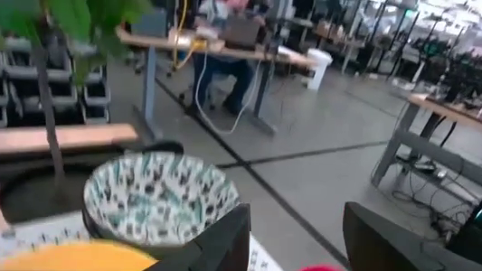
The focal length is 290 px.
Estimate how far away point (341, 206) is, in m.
2.18
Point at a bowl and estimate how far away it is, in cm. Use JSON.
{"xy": [159, 194], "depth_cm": 28.4}
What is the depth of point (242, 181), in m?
2.17
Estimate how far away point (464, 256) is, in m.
1.89
